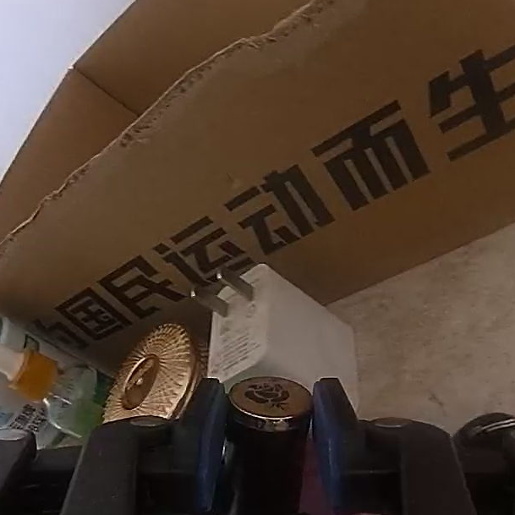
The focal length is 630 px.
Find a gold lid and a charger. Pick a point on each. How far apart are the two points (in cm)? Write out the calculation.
Gold lid: at (281, 400), depth ≈ 12.6 cm
Charger: at (271, 328), depth ≈ 19.5 cm
Difference across the image ≈ 0.6 cm
Depth difference = 19.5 - 12.6 = 6.9 cm
Total distance = sqrt(difference across the image^2 + depth difference^2) = sqrt(0.6^2 + 6.9^2) = 6.9 cm
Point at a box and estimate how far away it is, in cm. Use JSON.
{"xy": [365, 79], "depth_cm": 16.4}
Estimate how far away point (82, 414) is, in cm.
25.2
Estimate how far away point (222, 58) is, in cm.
16.3
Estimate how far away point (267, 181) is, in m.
0.20
